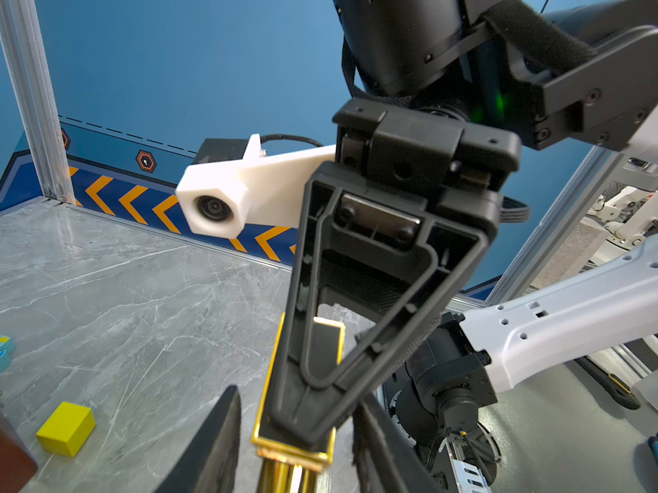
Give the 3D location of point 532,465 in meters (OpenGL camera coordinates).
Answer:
(0.257, -0.262, -0.390)

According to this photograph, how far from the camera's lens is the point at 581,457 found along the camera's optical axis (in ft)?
1.393

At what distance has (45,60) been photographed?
17.95 inches

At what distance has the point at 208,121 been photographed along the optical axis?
50.5 centimetres

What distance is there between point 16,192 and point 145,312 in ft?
1.431

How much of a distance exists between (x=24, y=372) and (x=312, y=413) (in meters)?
0.403

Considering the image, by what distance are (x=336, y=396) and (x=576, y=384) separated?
0.654m

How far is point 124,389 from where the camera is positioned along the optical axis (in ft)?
0.975

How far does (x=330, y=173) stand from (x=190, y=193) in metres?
0.075

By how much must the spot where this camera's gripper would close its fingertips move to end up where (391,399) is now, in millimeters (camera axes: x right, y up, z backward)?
(91, -142, -287)

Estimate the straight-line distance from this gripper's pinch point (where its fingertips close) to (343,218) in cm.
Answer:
6.1

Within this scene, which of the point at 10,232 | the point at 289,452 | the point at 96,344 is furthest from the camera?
the point at 10,232

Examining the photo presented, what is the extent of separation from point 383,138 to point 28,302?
509 millimetres

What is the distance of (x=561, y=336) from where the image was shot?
268 mm

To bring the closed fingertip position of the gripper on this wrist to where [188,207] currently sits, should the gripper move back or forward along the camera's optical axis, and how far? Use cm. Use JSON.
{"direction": "forward", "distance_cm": 4.5}

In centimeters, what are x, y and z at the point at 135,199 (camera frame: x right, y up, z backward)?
(-44.5, 10.2, -58.6)

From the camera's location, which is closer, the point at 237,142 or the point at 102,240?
the point at 237,142

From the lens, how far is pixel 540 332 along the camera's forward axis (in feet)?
0.894

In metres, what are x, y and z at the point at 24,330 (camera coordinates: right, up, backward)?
(-0.386, -0.100, -0.310)

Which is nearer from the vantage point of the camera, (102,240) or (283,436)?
(283,436)

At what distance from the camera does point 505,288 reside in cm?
65.6

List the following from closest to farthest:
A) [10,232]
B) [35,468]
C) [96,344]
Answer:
[35,468], [96,344], [10,232]

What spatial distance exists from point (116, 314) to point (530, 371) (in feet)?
1.621

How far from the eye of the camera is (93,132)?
522mm

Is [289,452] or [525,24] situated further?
[525,24]

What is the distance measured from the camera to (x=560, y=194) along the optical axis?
0.575 metres

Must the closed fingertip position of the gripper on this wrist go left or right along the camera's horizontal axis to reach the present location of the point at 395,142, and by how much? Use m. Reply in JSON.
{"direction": "right", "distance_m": 0.033}
